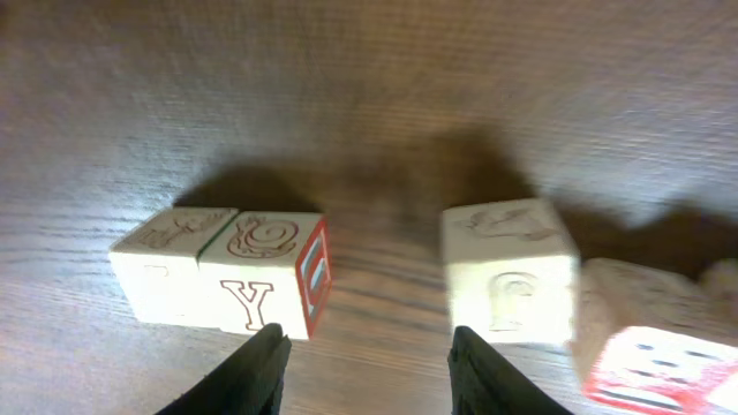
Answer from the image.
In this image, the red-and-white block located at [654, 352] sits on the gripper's right.
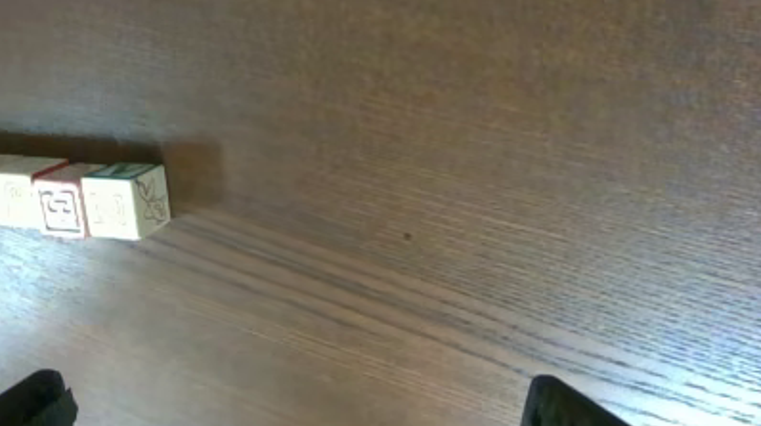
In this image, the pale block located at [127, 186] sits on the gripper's left.
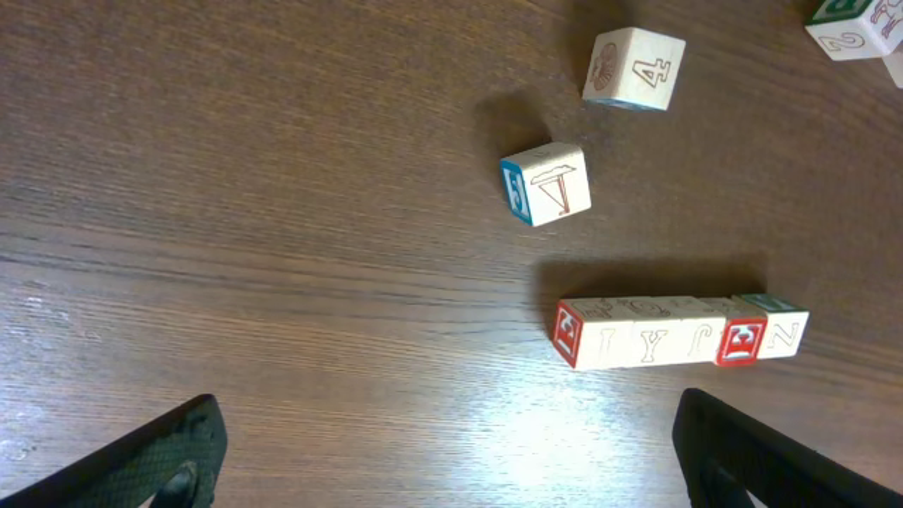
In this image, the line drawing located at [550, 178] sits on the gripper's right.
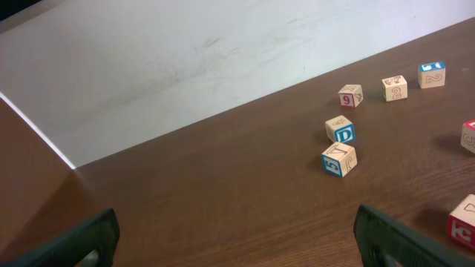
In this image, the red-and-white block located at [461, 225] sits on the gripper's right.
